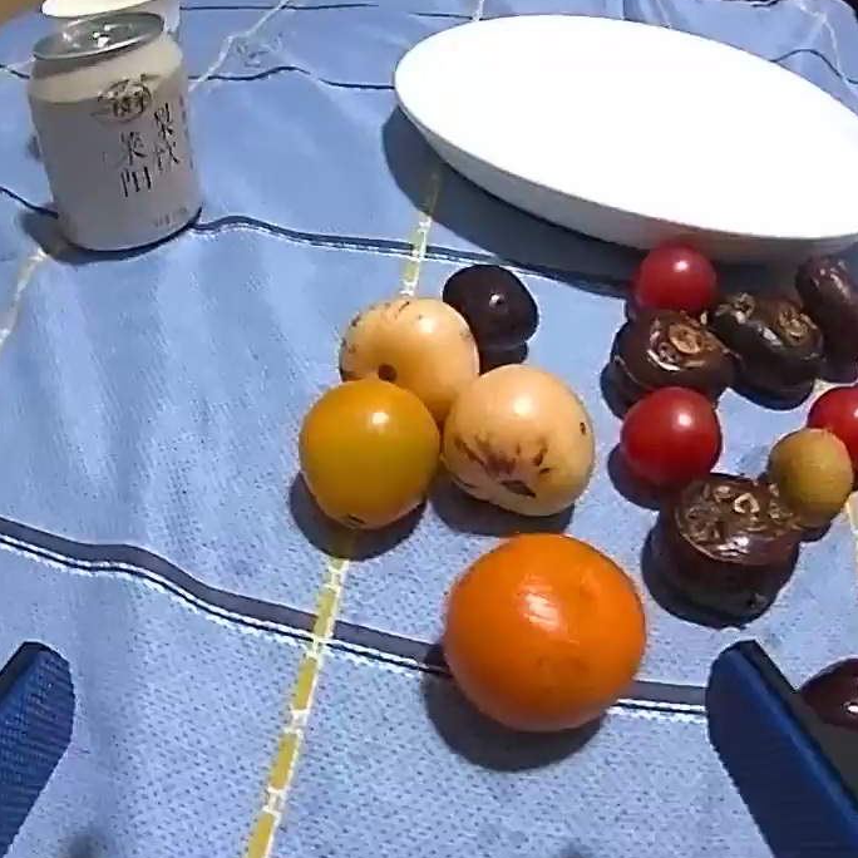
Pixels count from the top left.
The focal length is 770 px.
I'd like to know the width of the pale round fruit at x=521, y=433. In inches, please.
Around 1.6 in

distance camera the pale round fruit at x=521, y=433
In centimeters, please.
Around 19.2 cm

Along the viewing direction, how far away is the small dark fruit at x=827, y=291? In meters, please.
Around 0.242 m

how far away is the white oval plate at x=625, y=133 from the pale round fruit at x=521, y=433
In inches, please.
Around 9.9 in

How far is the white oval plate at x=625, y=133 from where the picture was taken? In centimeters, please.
Around 36.8 cm

